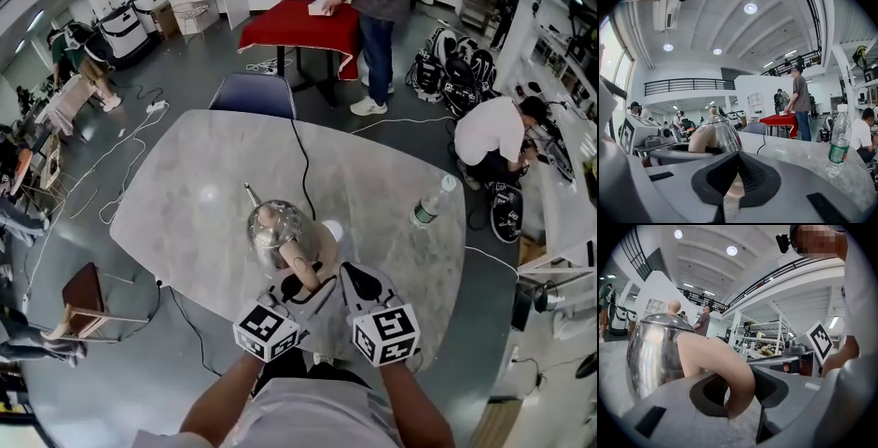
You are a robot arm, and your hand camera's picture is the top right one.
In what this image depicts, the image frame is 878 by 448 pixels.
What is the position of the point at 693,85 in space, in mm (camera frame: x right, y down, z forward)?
(-2540, -1505, 3710)

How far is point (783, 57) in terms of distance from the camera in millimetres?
5313

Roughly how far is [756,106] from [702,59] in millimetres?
4702

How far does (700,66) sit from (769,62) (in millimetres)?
6303

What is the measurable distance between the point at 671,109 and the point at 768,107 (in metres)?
6.340

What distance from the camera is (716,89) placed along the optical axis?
14.749 ft

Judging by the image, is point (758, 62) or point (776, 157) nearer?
point (776, 157)

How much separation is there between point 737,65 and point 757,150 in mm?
6776

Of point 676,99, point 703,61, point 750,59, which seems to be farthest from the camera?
point 750,59

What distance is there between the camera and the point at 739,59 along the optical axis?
5867mm

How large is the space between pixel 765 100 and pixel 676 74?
519.4cm

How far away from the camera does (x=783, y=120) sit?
1208 millimetres

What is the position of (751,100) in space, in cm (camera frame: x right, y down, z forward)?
(77.4, -65.4, 413.0)

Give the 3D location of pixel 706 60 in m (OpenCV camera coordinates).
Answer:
(-2.222, -3.555, 4.268)

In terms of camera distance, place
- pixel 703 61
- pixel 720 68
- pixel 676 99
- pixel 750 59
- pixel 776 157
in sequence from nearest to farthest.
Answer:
1. pixel 776 157
2. pixel 676 99
3. pixel 703 61
4. pixel 720 68
5. pixel 750 59

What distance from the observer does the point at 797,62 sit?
321.2 cm

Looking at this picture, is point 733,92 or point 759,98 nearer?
point 759,98

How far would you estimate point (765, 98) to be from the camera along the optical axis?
3572 millimetres

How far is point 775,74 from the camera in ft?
14.654

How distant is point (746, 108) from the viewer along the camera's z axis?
4538 millimetres

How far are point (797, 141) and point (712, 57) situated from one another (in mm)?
6297

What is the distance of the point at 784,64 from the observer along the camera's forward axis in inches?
150.91
